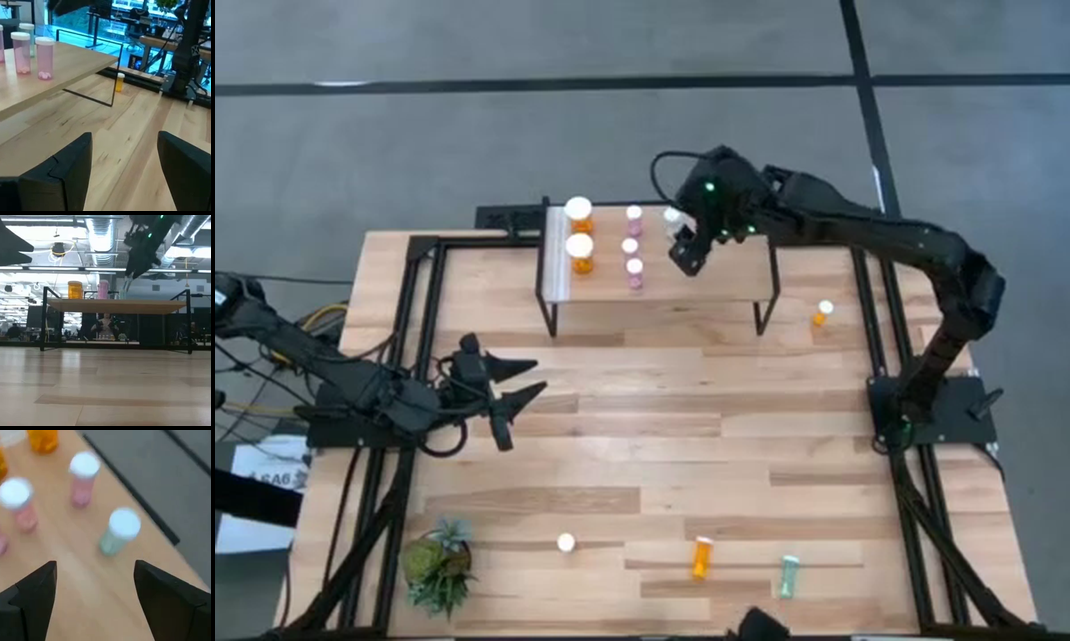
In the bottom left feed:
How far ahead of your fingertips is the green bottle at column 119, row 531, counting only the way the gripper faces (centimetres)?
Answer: 5.1 cm.
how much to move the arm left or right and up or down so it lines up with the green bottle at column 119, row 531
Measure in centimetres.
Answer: Right 2.2 cm, up 0.5 cm.
